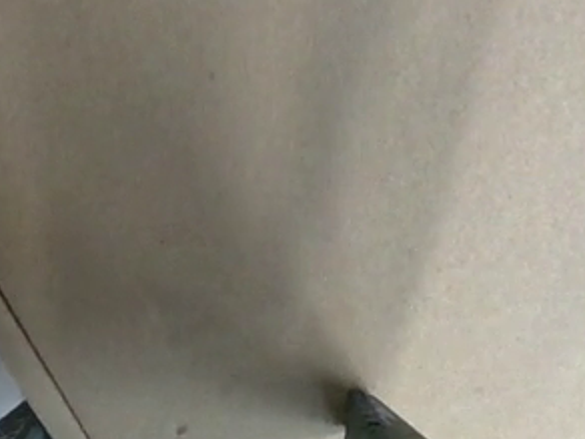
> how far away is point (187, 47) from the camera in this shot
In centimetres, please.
Roughly 10 cm
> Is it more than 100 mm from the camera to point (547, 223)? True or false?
True
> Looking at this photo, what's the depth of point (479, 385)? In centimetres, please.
Roughly 16 cm
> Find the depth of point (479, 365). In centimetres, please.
Roughly 15 cm
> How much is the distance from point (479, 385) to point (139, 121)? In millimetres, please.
Roughly 93 mm
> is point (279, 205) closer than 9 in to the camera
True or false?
True
